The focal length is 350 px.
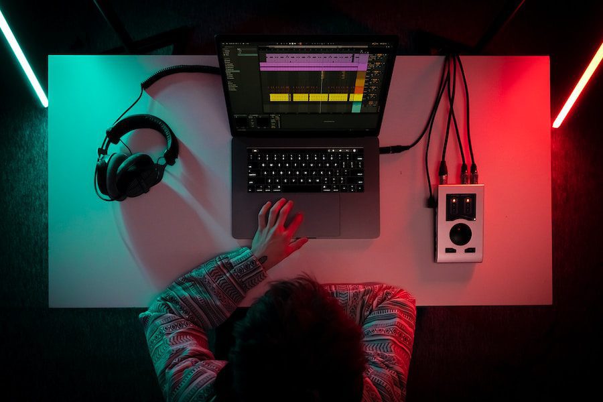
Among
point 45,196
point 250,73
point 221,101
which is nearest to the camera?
point 250,73

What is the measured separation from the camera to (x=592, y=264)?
143cm

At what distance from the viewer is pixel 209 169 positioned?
3.18 feet

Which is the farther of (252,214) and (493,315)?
(493,315)

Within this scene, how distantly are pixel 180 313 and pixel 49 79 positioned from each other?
2.37ft

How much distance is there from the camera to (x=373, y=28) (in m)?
1.47

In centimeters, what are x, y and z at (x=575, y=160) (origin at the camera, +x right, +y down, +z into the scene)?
(109, -16, 140)

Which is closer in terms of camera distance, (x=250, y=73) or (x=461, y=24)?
(x=250, y=73)

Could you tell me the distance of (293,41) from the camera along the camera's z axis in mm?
768

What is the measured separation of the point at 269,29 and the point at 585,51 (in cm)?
131

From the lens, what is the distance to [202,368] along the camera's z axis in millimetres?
776

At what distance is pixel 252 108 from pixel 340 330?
586mm

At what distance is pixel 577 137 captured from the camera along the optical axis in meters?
1.40

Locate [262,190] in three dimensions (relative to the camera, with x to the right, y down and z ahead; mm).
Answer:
(-103, -28, 947)

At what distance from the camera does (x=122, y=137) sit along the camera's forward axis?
3.16 ft

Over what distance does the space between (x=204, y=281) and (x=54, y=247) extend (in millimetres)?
426

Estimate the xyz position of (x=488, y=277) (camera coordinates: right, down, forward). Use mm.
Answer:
(509, 208, 966)

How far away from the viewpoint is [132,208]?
0.96 metres

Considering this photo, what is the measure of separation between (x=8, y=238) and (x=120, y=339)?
0.61 metres

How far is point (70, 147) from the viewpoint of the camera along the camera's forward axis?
3.16ft

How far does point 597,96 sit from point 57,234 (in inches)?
78.8

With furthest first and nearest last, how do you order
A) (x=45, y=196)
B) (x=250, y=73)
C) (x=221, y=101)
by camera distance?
1. (x=45, y=196)
2. (x=221, y=101)
3. (x=250, y=73)

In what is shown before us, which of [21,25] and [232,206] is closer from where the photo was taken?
[232,206]
